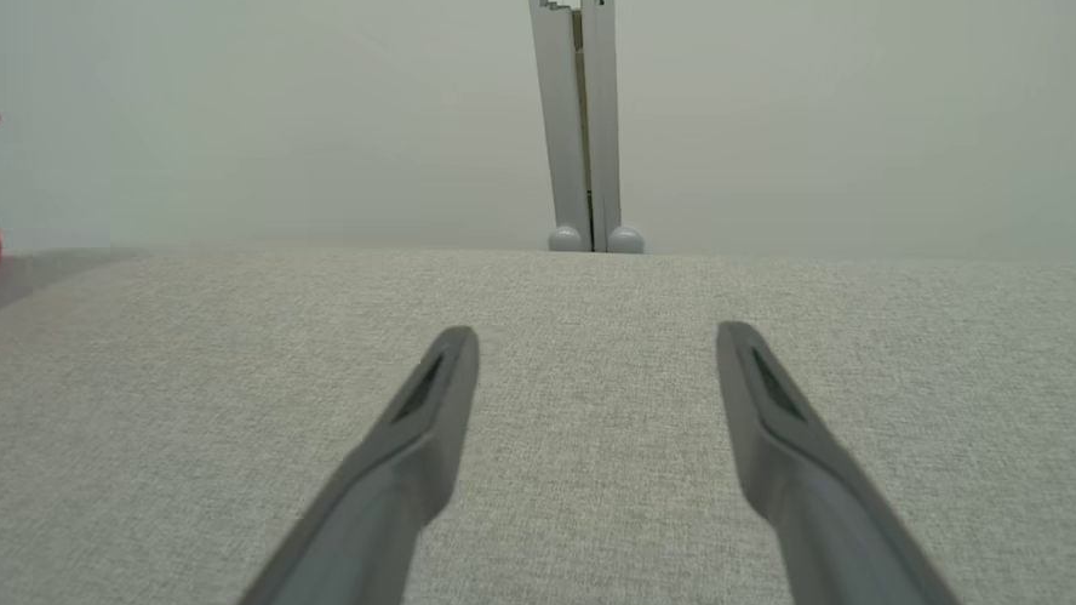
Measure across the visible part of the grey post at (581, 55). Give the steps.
Physical size: about 7.8 cm
Endpoints: (536, 60), (615, 52)
Apparent size = sqrt((615 - 536)^2 + (60 - 52)^2) = 79 px
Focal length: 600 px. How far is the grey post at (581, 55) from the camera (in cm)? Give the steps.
Distance = focal length * physical size / apparent size = 600 * 7.8 / 79 = 59.2 cm
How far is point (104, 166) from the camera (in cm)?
76.6
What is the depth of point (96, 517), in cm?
20.9
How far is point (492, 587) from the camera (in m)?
0.177
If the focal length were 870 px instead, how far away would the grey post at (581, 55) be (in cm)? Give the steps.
Distance = focal length * physical size / apparent size = 870 * 7.8 / 79 = 85.9 cm
